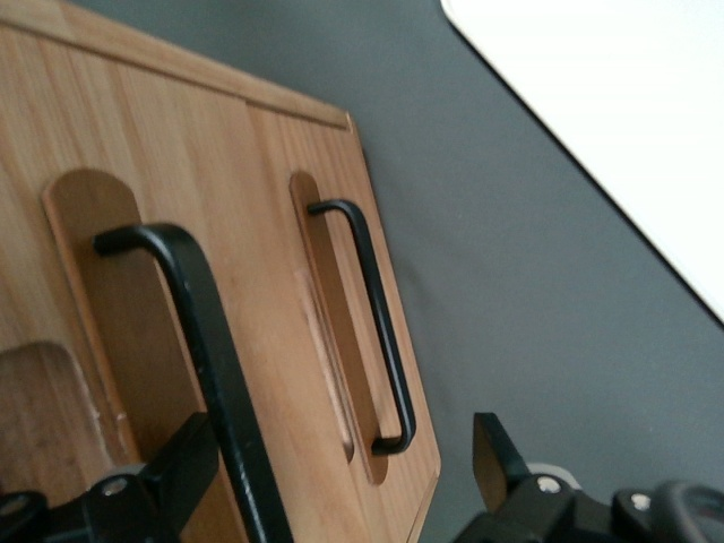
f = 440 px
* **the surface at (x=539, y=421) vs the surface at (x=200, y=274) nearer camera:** surface at (x=200, y=274)
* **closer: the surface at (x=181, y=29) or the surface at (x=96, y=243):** surface at (x=96, y=243)
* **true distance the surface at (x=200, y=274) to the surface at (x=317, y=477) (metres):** 0.150
